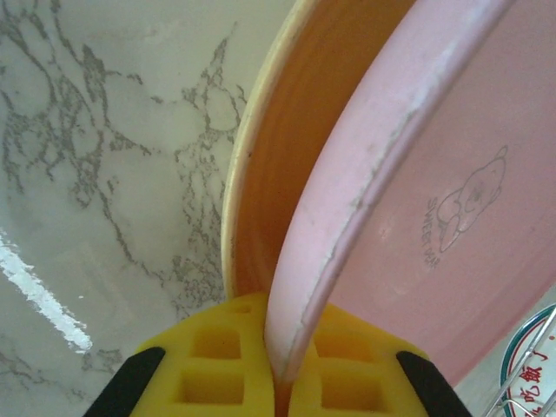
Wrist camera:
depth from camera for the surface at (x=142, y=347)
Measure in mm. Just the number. 65
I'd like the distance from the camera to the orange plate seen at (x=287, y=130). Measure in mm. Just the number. 86
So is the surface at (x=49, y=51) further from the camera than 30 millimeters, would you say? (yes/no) yes
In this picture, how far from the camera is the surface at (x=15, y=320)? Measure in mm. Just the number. 92
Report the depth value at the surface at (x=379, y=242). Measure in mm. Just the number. 104
